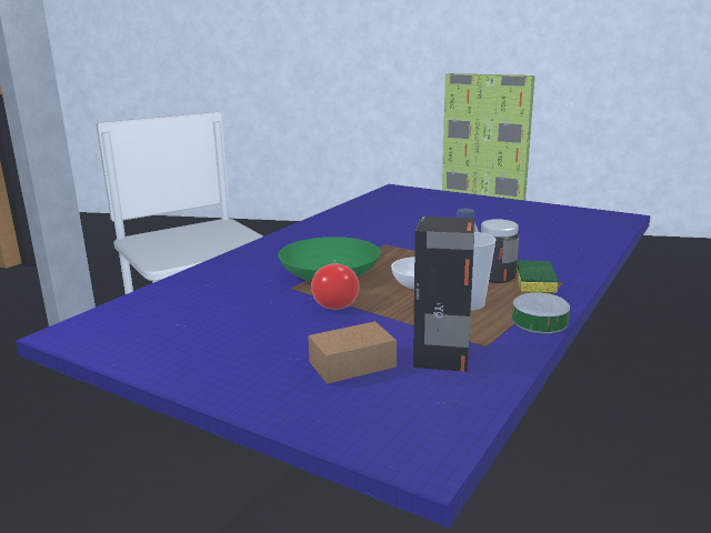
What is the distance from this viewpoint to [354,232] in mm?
1480

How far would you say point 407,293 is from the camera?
1138 millimetres

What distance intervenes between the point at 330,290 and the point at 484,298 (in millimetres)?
255

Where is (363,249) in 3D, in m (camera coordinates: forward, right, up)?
(1.270, 0.016, 0.034)

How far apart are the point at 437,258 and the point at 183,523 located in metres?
1.116

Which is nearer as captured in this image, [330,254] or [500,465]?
[330,254]

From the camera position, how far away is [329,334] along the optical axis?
0.900 metres

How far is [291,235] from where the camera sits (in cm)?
146.6

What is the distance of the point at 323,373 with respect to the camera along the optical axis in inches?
33.99

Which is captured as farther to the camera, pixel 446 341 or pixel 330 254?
pixel 330 254

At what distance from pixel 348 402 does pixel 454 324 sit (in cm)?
17.4

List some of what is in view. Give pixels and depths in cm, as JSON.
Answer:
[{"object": "box", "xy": [442, 292], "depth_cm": 84.9}, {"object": "jar", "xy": [502, 249], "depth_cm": 114.7}, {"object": "bowl", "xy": [326, 253], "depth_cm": 129.1}]

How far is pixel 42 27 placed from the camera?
6.987 ft

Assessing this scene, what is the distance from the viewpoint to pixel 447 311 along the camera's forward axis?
2.811ft

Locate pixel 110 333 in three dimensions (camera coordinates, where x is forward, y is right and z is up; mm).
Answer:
(1012, -380, -104)

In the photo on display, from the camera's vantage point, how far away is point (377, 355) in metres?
0.877

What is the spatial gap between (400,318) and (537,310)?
0.694 ft

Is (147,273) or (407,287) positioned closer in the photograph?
(407,287)
